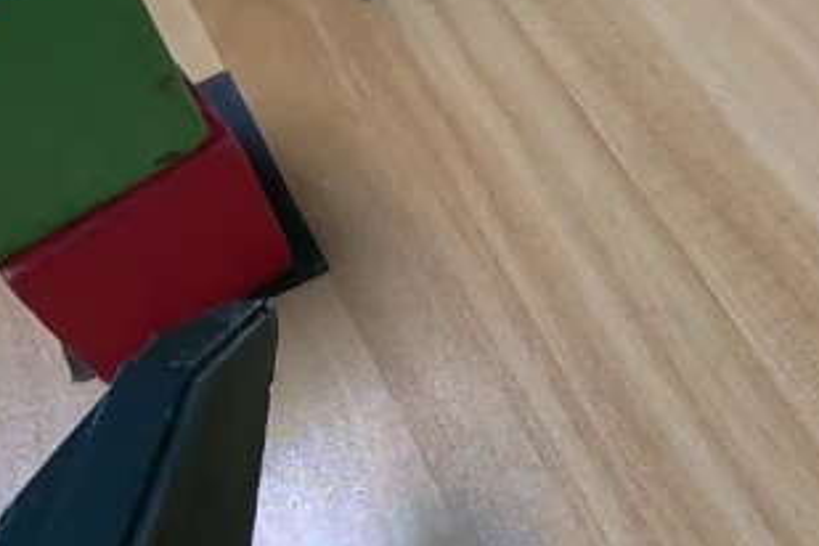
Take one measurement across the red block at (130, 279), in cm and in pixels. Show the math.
True span ≈ 4.1 cm
Edges: (62, 339), (252, 173)
Span in the image = √((252 - 62)² + (339 - 173)²) = 252 px
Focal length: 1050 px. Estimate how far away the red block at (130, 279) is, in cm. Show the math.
Distance from the camera = focal length × true span / span in the image = 1050 × 4.1 / 252 = 17.1 cm
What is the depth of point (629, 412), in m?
0.17
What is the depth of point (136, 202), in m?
0.16
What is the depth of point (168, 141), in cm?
15.3
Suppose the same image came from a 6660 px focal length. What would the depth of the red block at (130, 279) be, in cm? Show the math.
Distance from the camera = focal length × true span / span in the image = 6660 × 4.1 / 252 = 108.4 cm
